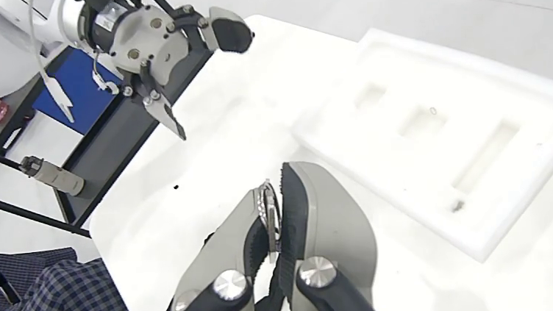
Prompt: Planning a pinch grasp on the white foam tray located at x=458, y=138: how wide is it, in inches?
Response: 8.3 inches

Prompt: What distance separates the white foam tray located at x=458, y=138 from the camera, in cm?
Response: 40.7 centimetres

